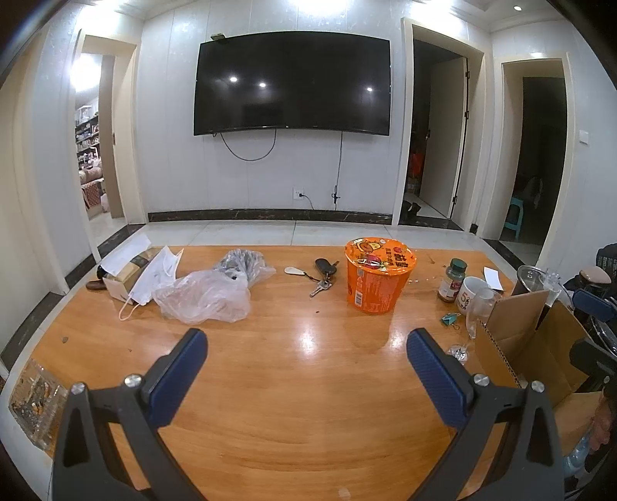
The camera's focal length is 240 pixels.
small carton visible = Yes
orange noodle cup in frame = Yes
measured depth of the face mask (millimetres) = 467
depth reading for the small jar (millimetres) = 440
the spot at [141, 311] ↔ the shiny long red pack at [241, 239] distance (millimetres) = Not in the image
